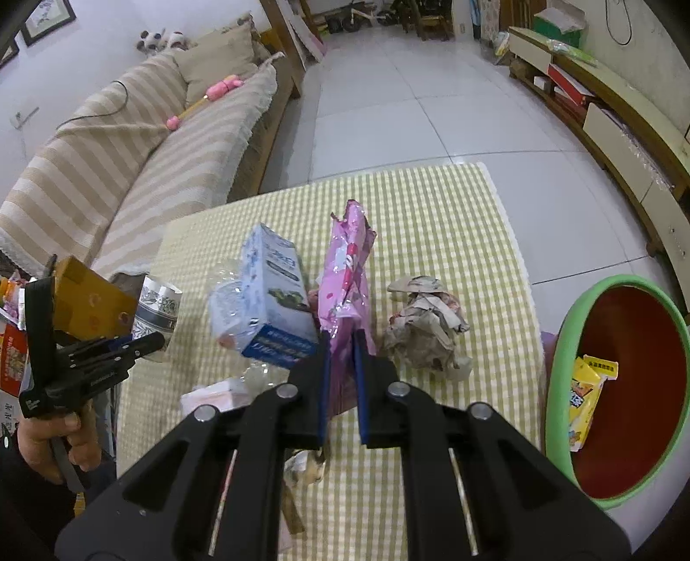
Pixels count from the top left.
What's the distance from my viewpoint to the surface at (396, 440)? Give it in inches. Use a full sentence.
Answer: The range from the camera to the surface at (396, 440) is 2.7 in.
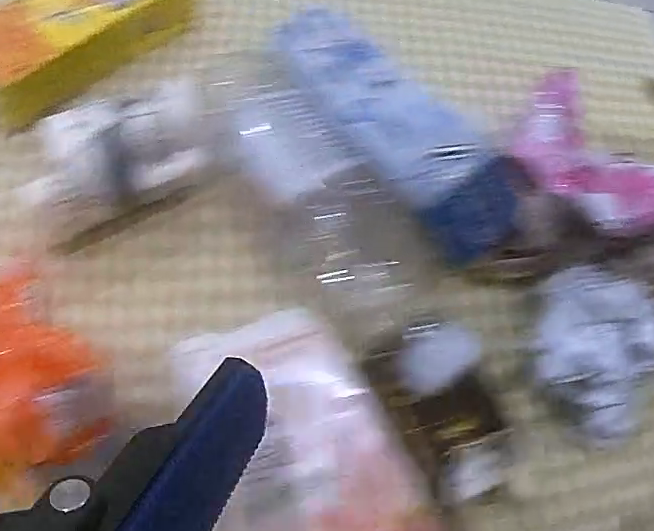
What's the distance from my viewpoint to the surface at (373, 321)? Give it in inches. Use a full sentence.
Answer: The range from the camera to the surface at (373, 321) is 9.2 in.
